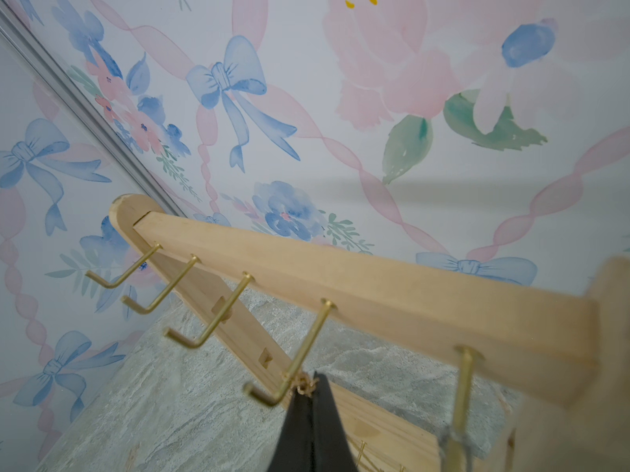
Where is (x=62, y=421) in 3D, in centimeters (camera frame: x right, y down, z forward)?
(-55.4, 38.0, 58.1)

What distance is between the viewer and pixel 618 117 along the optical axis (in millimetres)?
200

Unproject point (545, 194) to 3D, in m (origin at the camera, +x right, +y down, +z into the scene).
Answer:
(0.229, -0.038, 0.261)

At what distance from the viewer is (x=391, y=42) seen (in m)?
0.234

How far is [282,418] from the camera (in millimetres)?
400

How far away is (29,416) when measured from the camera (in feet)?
1.754

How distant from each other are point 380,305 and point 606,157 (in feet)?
0.920

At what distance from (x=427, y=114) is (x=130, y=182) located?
0.672m

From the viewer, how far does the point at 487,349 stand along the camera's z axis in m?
0.060

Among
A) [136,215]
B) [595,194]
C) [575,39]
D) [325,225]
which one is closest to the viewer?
[136,215]

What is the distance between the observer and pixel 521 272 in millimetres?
339

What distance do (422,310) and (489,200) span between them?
0.286 meters

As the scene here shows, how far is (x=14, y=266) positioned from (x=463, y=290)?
0.739 metres

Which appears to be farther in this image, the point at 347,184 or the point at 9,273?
the point at 9,273

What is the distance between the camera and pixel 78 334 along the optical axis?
1.928ft

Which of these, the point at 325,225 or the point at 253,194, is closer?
the point at 325,225

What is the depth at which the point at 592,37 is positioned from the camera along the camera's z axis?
18.0 centimetres
